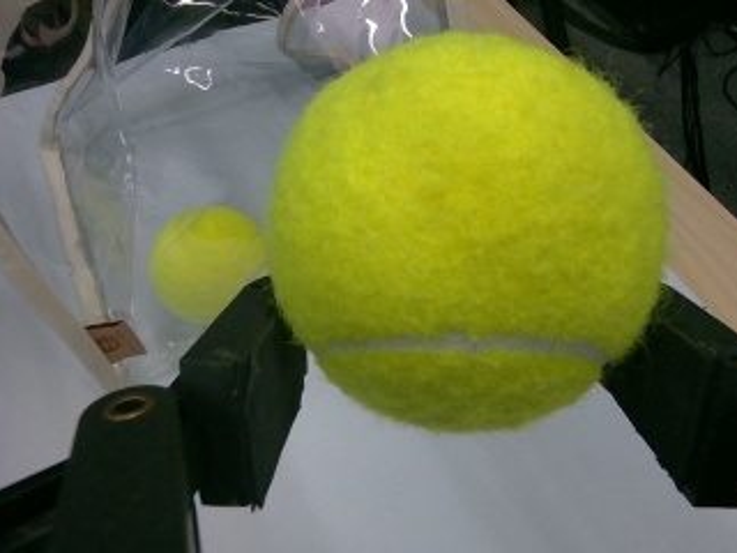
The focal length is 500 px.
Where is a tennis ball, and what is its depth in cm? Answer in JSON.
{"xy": [206, 250], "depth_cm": 25.6}
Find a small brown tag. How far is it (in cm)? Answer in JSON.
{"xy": [116, 339], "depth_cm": 25.1}
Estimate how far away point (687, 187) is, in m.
0.401
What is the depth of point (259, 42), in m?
0.422
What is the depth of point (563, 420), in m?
0.285
